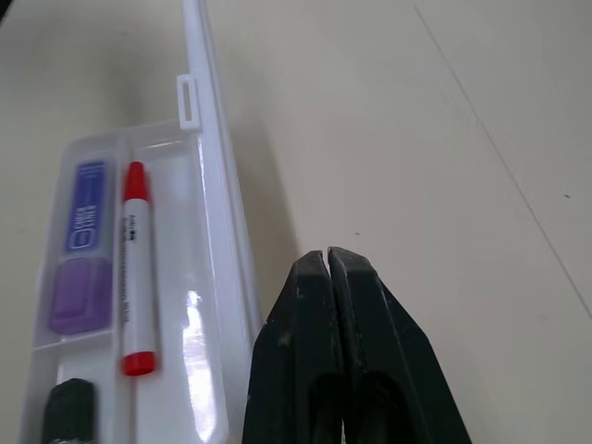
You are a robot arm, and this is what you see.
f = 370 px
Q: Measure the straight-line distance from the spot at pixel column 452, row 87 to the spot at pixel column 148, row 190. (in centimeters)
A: Approximately 23.6 centimeters.
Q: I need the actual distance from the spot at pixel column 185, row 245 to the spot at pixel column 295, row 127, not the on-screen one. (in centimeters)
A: I'd say 11.2 centimeters.
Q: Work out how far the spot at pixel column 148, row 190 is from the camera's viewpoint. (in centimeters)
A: Close to 22.6 centimeters.
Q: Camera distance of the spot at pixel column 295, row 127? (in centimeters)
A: The camera is 25.4 centimeters from the spot at pixel column 295, row 127.
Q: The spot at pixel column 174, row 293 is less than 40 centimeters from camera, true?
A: Yes.
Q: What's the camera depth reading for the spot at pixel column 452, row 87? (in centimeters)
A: About 28.0 centimeters.
